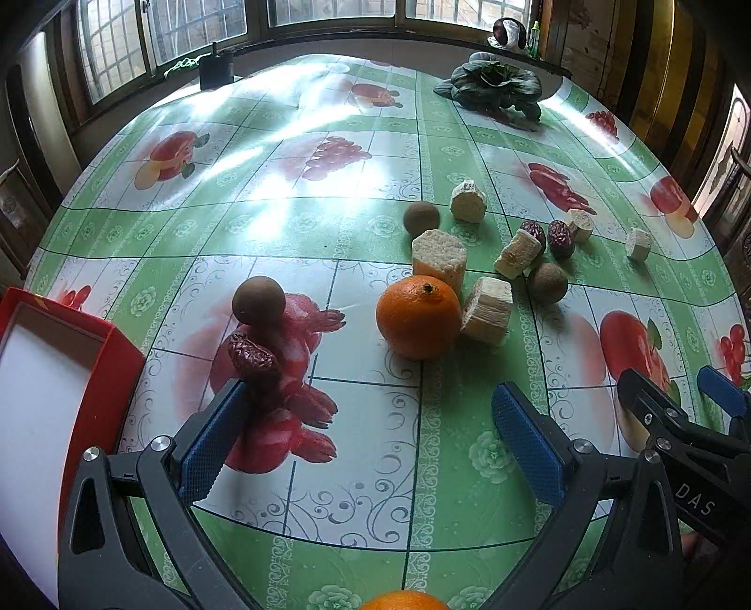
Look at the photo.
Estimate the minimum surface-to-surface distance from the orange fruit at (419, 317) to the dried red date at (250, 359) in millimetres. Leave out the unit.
43
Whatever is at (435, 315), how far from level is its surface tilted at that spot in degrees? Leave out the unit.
48
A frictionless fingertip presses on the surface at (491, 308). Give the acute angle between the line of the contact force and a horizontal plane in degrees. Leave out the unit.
56
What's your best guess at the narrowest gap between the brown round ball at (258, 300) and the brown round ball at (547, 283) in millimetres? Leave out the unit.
123
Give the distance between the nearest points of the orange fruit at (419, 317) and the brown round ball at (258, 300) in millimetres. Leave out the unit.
42
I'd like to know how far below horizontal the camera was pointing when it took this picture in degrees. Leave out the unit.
55
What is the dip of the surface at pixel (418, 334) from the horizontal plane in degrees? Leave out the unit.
63
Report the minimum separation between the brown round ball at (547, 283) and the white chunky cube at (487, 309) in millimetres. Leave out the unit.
29
